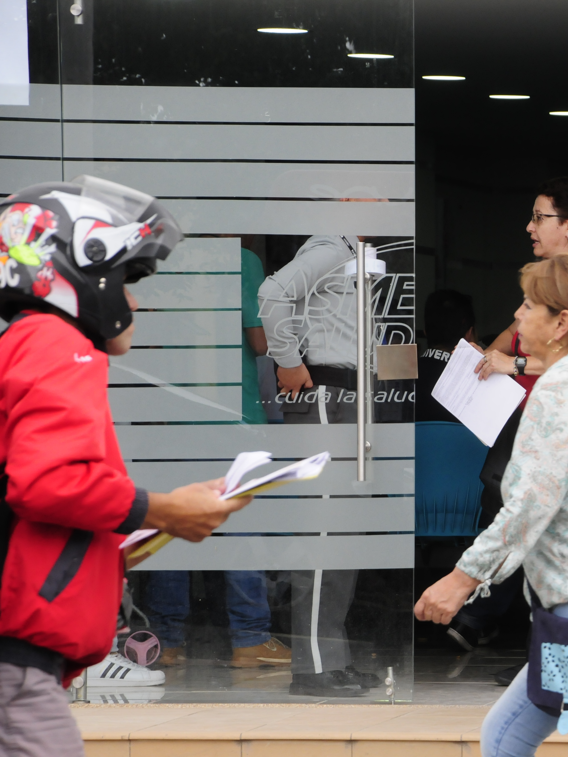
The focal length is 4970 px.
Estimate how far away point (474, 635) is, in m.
17.845
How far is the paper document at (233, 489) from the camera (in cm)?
790.0
